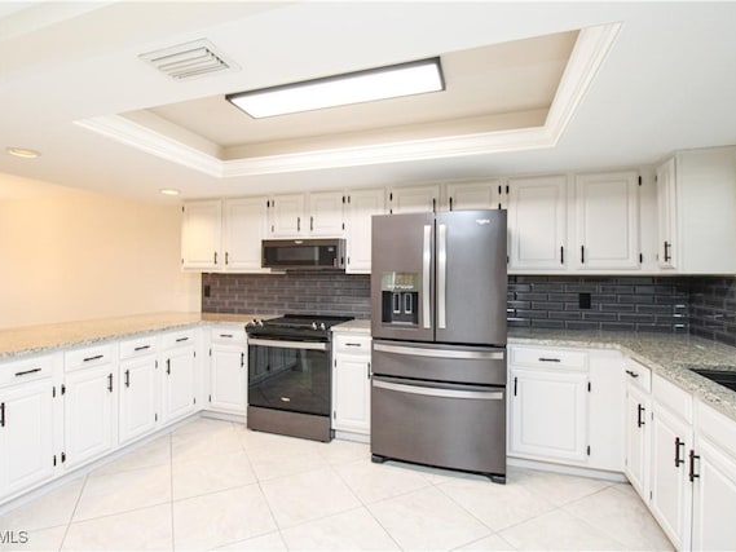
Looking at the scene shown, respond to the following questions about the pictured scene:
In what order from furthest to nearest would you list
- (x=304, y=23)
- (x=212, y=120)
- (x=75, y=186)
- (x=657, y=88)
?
1. (x=75, y=186)
2. (x=212, y=120)
3. (x=657, y=88)
4. (x=304, y=23)

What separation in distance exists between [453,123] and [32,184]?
186 inches

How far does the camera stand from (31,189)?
4.62m

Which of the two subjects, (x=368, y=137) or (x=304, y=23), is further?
(x=368, y=137)

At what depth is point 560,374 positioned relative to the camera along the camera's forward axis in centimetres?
264

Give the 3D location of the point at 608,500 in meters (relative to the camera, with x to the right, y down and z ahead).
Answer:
(1.41, 1.32, 2.38)

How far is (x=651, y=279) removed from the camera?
3.01m

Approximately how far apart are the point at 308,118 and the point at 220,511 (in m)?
2.43

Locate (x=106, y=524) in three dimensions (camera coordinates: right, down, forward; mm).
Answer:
(-1377, 1306, 2018)

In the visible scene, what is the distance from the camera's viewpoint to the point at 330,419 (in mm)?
3119

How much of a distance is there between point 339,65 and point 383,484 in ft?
7.77

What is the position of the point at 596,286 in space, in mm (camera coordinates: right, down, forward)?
(1747, 78, 3097)

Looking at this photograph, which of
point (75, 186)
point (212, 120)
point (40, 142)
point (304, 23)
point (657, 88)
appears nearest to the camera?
point (304, 23)

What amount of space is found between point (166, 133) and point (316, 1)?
189 centimetres

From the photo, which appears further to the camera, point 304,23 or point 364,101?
point 364,101

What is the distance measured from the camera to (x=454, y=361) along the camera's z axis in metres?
2.61

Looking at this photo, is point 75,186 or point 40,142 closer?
point 40,142

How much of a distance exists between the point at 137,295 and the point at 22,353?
2.41 m

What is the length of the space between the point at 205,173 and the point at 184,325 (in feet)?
4.24

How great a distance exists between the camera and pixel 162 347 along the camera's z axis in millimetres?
3119

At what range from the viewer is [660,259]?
265 centimetres

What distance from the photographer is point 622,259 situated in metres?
2.81

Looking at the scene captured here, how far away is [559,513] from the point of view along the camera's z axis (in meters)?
2.24
